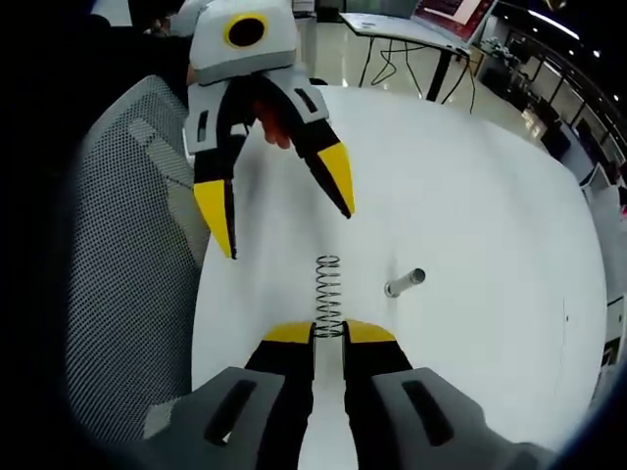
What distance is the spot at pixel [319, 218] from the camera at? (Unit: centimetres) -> 22.2
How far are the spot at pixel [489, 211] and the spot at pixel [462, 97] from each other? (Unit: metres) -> 2.957
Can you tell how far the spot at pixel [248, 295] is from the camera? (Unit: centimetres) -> 18.8
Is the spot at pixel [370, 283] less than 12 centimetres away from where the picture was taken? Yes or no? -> No
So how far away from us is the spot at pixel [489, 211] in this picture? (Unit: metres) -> 0.229
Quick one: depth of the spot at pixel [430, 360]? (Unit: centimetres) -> 15.4
